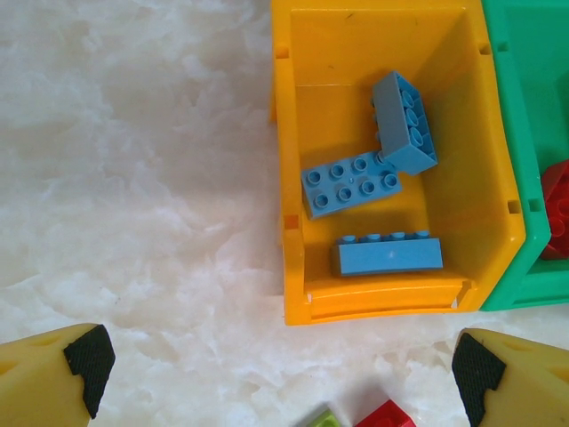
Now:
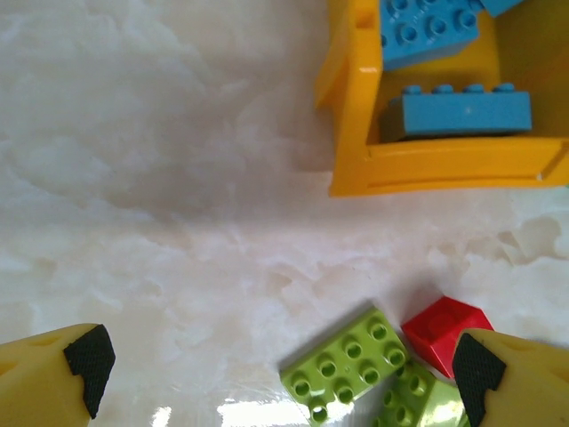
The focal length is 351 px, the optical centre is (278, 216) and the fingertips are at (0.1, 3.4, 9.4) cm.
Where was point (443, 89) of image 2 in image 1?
[372, 237]
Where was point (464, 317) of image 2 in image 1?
[401, 422]
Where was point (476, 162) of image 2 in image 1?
[398, 298]
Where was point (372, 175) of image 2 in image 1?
[315, 310]
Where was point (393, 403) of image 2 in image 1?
out of view
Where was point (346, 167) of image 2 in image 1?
[292, 308]
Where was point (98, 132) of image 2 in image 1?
[107, 267]
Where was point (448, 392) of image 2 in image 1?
out of view
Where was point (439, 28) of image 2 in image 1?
[369, 188]
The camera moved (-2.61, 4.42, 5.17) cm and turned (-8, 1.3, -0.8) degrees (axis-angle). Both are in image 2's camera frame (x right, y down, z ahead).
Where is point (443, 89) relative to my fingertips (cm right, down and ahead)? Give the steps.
In image 1: (372, 237)
Lens distortion: small
Corrected for the turn = (372, 237) rotated by (8, -1.3, 0.8) degrees = (364, 189)
Disparity in y = 189 − 89 = 100 px
Pixels from centre = 189 − 216 = -27 px
Depth = (focal length × move down − pixels from centre × move ahead) ÷ disparity = (351 × 4.42 − (-27) × 5.17) ÷ 100 = (1551.42 − (-139.59)) ÷ 100 = 1691.01 ÷ 100 = 16.9 cm
Right of the camera = (x − centre x) × depth ÷ focal length = (443 − 278) × 16.9 ÷ 351 = 7.9 cm
Down from the camera = (y − centre y) × depth ÷ focal length = (89 − 216) × 16.9 ÷ 351 = -6.1 cm
From the fingertips = (right, down, depth) − fingertips = (7.9, -6.1, 16.9) − (0.1, 3.4, 9.4) = (7.8, -9.5, 7.5) cm
Between the fingers? no
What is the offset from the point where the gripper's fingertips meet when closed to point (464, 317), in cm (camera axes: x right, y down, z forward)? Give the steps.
In image 1: (401, 422)
Lens distortion: small
Corrected for the turn = (401, 422) rotated by (8, -1.3, 0.8) degrees = (382, 361)
Disparity in x = 382 − 464 = -82 px
Pixels from centre = 382 − 278 = 104 px
Depth = (focal length × move right − pixels from centre × move ahead) ÷ disparity = (351 × (-2.61) − 104 × 5.17) ÷ (-82) = (-916.11 − 537.68) ÷ (-82) = -1453.79 ÷ (-82) = 17.7 cm
Right of the camera = (x − centre x) × depth ÷ focal length = (464 − 278) × 17.7 ÷ 351 = 9.4 cm
Down from the camera = (y − centre y) × depth ÷ focal length = (317 − 216) × 17.7 ÷ 351 = 5.1 cm
From the fingertips = (right, down, depth) − fingertips = (9.4, 5.1, 17.7) − (0.1, 3.4, 9.4) = (9.3, 1.7, 8.3) cm
Between the fingers? no
